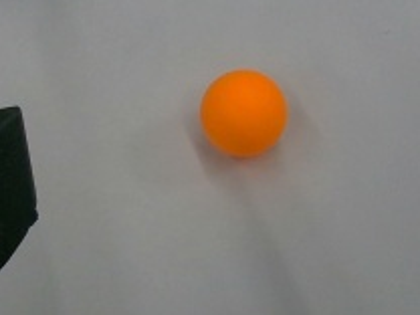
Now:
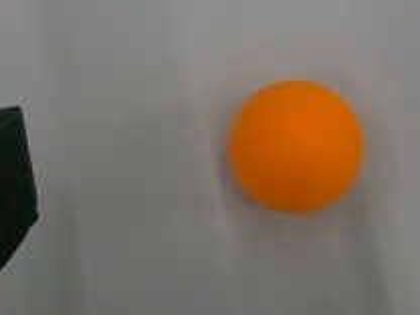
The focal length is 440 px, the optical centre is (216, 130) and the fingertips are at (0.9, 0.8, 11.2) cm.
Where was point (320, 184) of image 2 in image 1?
[262, 128]
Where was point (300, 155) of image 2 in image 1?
[247, 109]
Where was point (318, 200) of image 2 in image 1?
[261, 143]
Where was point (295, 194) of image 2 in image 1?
[248, 138]
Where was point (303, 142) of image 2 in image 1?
[247, 100]
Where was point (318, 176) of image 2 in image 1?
[260, 122]
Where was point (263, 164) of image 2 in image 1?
[225, 121]
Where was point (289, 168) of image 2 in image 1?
[241, 119]
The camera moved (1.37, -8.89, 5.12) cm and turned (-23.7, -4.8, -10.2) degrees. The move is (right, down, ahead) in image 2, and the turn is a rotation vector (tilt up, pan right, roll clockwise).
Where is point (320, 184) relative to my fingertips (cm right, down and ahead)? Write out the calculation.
Match in image 1: (262, 128)
Lens distortion: small
With the camera's turn undone = (262, 128) rotated by (23.7, 4.8, 10.2) degrees = (323, -53)
Shift in y = -53 - 184 = -237 px
Pixels from centre = -53 - 130 = -183 px
Depth = (focal length * move down - pixels from centre * move ahead) / shift = (440 * (-8.89) - (-183) * 5.12) / (-237) = (-3911.6 - (-936.96)) / (-237) = -2974.64 / (-237) = 12.6 cm
Right of the camera = (x - centre x) * depth / focal length = (320 - 216) * 12.6 / 440 = 3.0 cm
Down from the camera = (y - centre y) * depth / focal length = (184 - 130) * 12.6 / 440 = 1.5 cm
Offset = (right, down, depth) - fingertips = (3.0, 1.5, 12.6) - (0.9, 0.8, 11.2) = (2.1, 0.7, 1.4) cm
Is that point where the fingertips would close? maybe
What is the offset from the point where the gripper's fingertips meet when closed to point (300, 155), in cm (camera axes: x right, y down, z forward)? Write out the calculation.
Match in image 1: (247, 109)
Lens distortion: small
With the camera's turn undone = (247, 109) rotated by (23.7, 4.8, 10.2) degrees = (312, -78)
Shift in y = -78 - 155 = -233 px
Pixels from centre = -78 - 130 = -208 px
Depth = (focal length * move down - pixels from centre * move ahead) / shift = (440 * (-8.89) - (-208) * 5.12) / (-233) = (-3911.6 - (-1064.96)) / (-233) = -2846.64 / (-233) = 12.2 cm
Right of the camera = (x - centre x) * depth / focal length = (300 - 216) * 12.2 / 440 = 2.3 cm
Down from the camera = (y - centre y) * depth / focal length = (155 - 130) * 12.2 / 440 = 0.7 cm
Offset = (right, down, depth) - fingertips = (2.3, 0.7, 12.2) - (0.9, 0.8, 11.2) = (1.4, -0.1, 1.0) cm
Is that point where the fingertips would close? maybe
